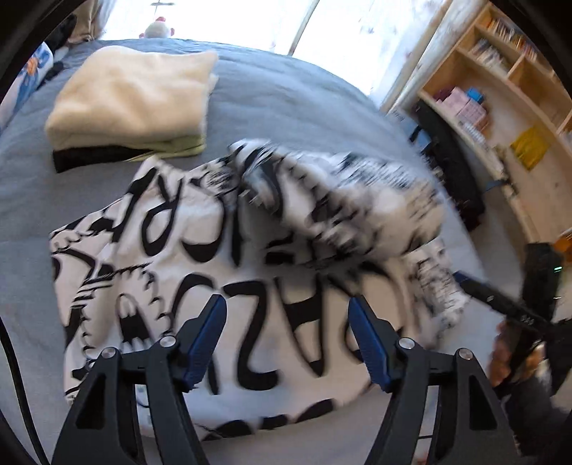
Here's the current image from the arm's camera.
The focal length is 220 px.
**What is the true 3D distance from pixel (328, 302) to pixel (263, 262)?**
Pixel (263, 262) lies at a distance from pixel (328, 302) of about 8.3 cm.

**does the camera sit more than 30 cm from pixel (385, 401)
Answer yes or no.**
no

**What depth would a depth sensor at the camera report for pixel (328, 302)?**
The estimated depth of pixel (328, 302) from the camera is 23.0 cm.

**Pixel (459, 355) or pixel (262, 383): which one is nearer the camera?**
Looking at pixel (459, 355) and pixel (262, 383), what sits nearer the lens is pixel (459, 355).

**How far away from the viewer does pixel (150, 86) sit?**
The camera sees pixel (150, 86) at a depth of 22.5 cm.

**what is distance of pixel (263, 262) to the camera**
The distance between the lens and pixel (263, 262) is 23.2 cm.

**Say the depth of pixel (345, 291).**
The distance from the camera to pixel (345, 291) is 24.0 cm.

